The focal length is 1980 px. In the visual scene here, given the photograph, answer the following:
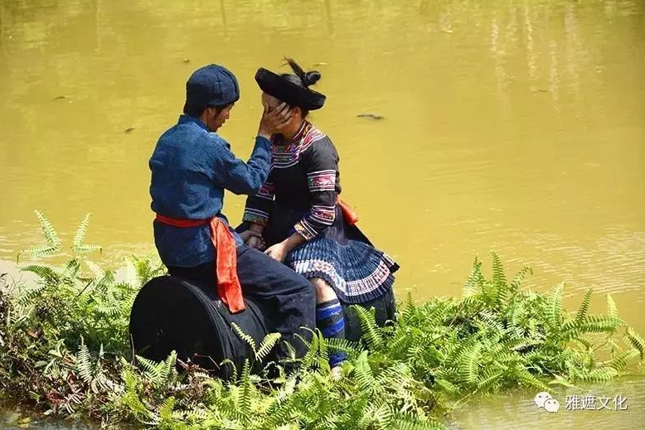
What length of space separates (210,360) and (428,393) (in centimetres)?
89

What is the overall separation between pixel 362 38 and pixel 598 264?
1141cm

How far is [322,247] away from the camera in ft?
28.4

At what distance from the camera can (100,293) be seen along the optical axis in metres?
9.72

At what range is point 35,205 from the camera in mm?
13735

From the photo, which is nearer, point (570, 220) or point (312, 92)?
point (312, 92)

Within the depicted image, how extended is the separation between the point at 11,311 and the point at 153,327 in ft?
3.49

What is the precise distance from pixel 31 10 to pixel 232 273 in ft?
66.3

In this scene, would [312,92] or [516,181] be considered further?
[516,181]

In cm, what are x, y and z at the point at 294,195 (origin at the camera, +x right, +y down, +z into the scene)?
(-12, -9, 881)

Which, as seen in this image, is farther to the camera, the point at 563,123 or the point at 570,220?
the point at 563,123

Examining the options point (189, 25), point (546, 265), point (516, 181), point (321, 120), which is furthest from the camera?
point (189, 25)

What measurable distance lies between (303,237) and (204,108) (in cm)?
85

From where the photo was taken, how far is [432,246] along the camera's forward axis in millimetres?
11664

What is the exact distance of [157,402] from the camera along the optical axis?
310 inches

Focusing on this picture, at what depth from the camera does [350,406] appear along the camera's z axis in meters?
7.39

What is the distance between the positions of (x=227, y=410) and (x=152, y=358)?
1.02 meters

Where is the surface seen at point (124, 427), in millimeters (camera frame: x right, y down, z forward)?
(-777, 837, 7794)

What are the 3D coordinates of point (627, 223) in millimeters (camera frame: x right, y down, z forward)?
(1835, 50, 11945)

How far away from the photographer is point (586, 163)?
1396 centimetres

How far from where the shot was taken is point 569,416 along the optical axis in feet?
25.7

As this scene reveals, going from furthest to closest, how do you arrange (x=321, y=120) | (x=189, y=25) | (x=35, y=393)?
(x=189, y=25), (x=321, y=120), (x=35, y=393)

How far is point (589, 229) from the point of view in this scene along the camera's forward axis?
11.9 metres
